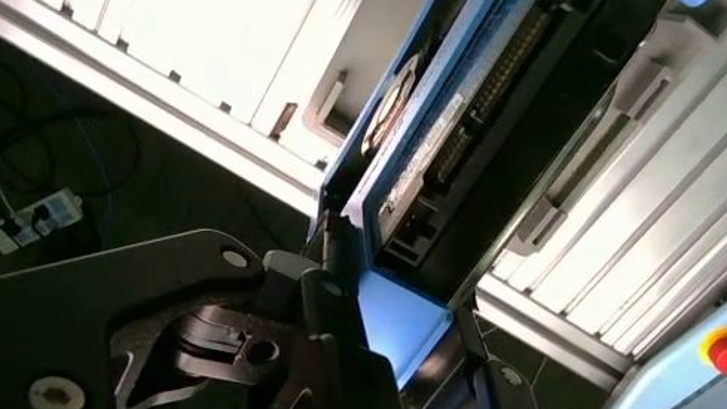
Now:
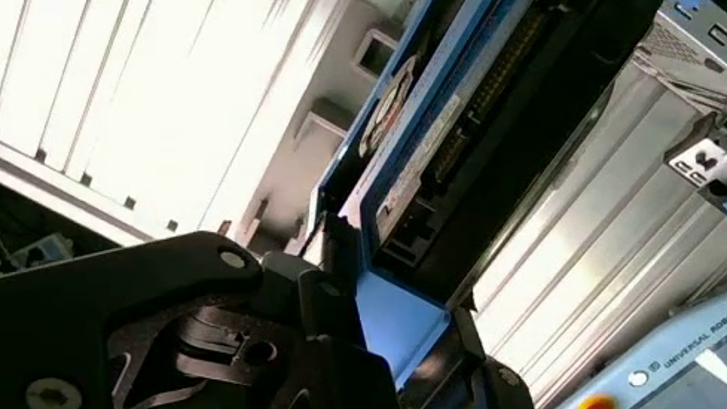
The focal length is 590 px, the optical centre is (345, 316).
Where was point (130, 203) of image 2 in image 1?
[174, 76]
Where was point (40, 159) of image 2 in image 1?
[67, 15]
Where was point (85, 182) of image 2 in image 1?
[121, 46]
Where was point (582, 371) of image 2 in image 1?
[702, 301]
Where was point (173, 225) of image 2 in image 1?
[225, 107]
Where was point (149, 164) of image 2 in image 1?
[202, 22]
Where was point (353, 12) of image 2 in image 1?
out of view
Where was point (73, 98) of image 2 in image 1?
out of view
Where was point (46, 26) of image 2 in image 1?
out of view
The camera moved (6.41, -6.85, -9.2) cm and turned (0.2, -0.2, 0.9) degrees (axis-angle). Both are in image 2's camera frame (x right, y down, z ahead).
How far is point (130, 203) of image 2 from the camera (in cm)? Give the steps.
Match in image 1: (174, 76)
Lens distortion: small
Without the rotation = (174, 76) rotated by (-0.2, 0.2, -0.9) degrees = (173, 81)
Parallax in y = 81 - 203 = -122 px
Pixels from centre = 81 - 316 = -235 px
Depth = (focal length * move down - pixels from centre * move ahead) / parallax = (590 * (-6.85) - (-235) * (-9.2)) / (-122) = (-4041.5 - 2162) / (-122) = -6203.5 / (-122) = 50.8 cm
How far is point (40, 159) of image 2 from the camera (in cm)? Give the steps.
Match in image 1: (67, 15)
Lens distortion: small
Without the rotation = (67, 15) rotated by (-0.2, 0.2, -0.9) degrees = (65, 22)
Parallax in y = 22 - 159 = -137 px
Pixels from centre = 22 - 316 = -294 px
Depth = (focal length * move down - pixels from centre * move ahead) / parallax = (590 * (-6.85) - (-294) * (-9.2)) / (-137) = (-4041.5 - 2704.8) / (-137) = -6746.3 / (-137) = 49.2 cm
